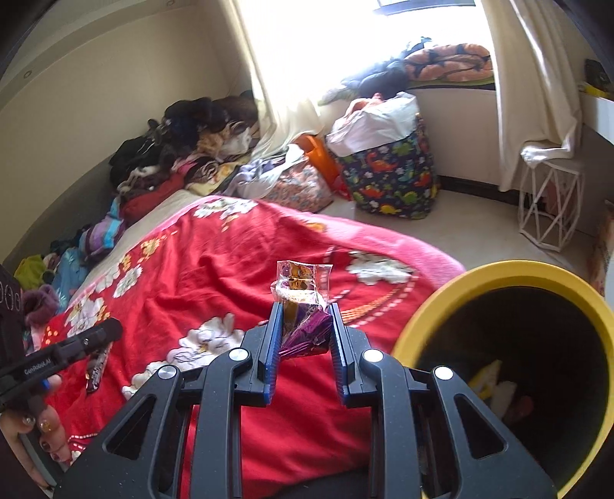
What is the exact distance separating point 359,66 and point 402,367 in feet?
5.62

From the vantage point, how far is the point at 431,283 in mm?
246

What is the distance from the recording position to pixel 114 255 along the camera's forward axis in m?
0.88

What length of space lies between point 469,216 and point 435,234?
258mm

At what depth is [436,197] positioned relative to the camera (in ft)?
3.90

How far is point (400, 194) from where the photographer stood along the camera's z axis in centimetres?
107.8

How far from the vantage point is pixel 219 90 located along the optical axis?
205.1 cm

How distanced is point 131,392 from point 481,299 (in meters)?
0.41

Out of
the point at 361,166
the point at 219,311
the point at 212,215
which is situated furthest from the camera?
the point at 361,166

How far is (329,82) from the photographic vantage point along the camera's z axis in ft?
5.00

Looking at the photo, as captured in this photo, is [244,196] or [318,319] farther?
[244,196]

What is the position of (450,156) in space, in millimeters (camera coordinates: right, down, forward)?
(838, -553, 1092)

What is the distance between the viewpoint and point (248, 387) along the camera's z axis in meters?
0.07

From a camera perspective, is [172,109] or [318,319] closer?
[318,319]

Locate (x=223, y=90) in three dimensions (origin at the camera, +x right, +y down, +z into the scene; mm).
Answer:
(-920, -1814, 2076)

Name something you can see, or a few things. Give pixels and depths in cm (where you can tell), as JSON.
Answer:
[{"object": "red flowered blanket", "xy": [238, 269], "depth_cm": 35.0}, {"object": "crumpled purple foil wrapper", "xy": [303, 303], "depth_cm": 11.6}, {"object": "yellow-rimmed black bin", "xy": [510, 269]}]

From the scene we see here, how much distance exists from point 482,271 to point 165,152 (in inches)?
73.12

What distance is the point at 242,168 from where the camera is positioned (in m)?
1.45
